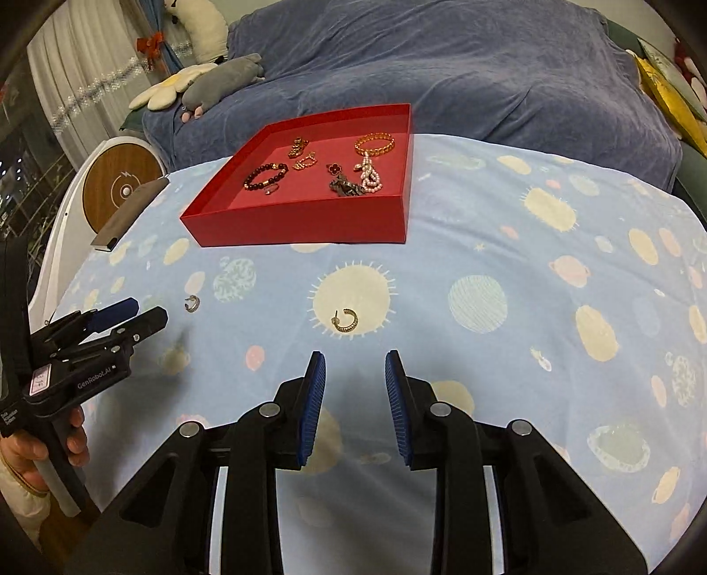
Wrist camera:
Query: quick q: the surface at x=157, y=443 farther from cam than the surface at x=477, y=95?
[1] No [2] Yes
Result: [1] No
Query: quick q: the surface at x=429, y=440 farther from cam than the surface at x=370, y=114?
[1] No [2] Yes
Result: [1] No
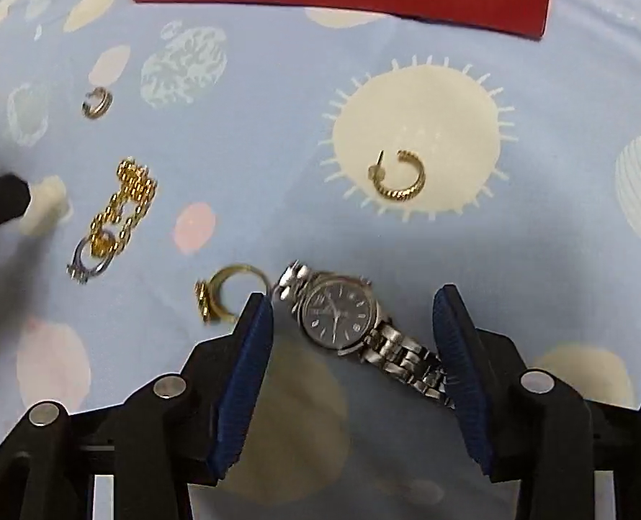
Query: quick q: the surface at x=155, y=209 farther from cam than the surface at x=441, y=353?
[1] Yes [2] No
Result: [1] Yes
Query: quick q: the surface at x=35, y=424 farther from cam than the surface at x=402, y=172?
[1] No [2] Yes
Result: [1] No
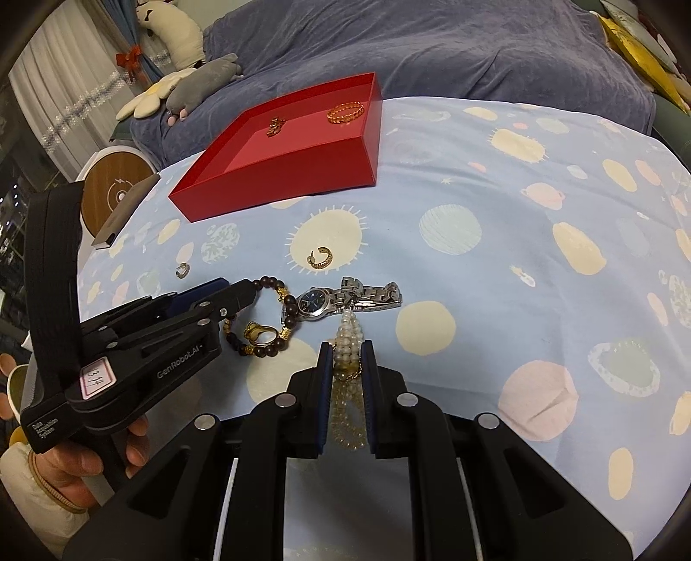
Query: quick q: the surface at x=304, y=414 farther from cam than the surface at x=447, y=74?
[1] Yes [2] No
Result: [2] No
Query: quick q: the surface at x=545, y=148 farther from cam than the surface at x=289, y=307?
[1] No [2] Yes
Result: [2] Yes
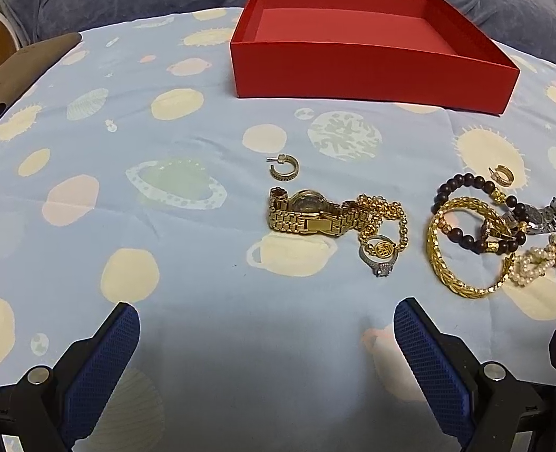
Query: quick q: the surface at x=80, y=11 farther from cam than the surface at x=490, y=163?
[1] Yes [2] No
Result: [1] Yes
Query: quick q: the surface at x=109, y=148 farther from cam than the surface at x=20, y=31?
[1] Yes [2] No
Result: [2] No
